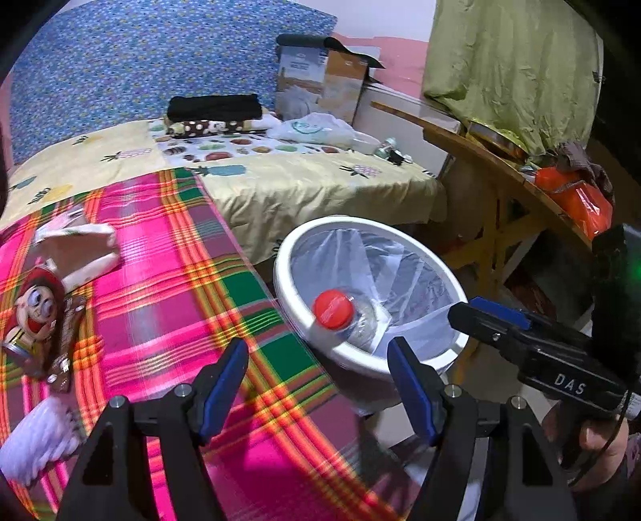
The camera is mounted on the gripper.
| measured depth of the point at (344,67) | 0.875 metres. |
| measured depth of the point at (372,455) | 0.136 metres. |
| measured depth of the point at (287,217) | 0.602 metres. |
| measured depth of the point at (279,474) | 0.115 metres. |
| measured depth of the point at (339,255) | 0.364 metres. |
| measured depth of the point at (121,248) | 0.206 metres. |
